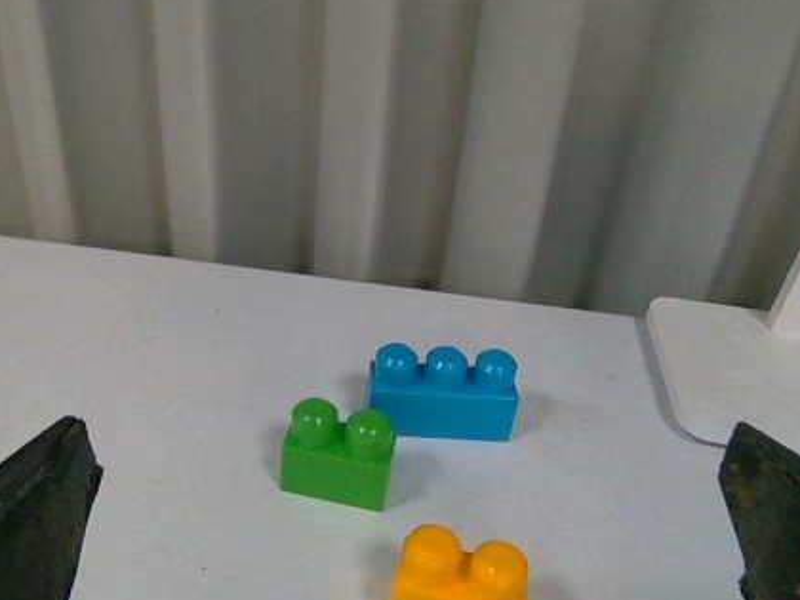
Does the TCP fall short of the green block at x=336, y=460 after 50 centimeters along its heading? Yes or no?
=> No.
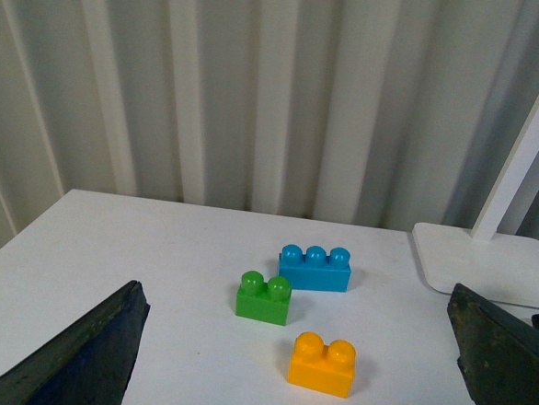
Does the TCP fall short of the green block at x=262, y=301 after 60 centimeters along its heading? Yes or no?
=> No.
